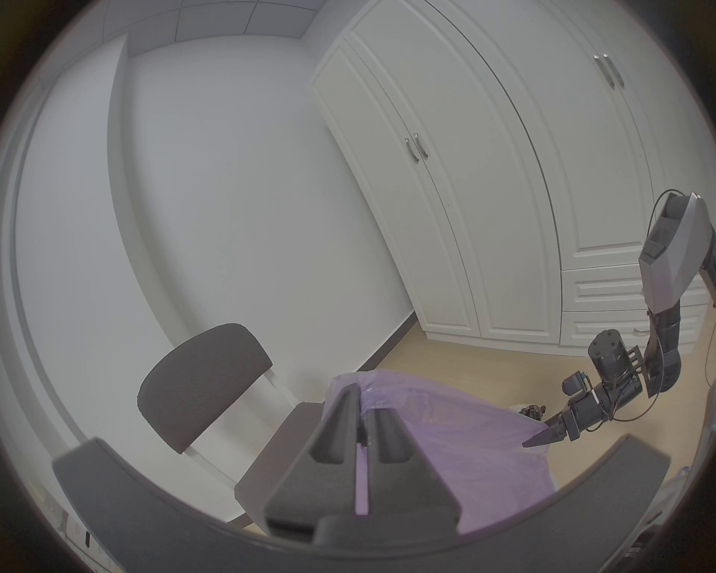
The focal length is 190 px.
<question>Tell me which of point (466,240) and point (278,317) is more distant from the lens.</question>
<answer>point (278,317)</answer>
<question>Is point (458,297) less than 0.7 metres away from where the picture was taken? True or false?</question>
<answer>false</answer>
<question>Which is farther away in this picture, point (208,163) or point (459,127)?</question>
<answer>point (208,163)</answer>
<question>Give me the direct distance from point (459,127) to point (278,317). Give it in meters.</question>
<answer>approx. 1.111 metres</answer>
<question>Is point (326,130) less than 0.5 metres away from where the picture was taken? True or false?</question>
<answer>false</answer>
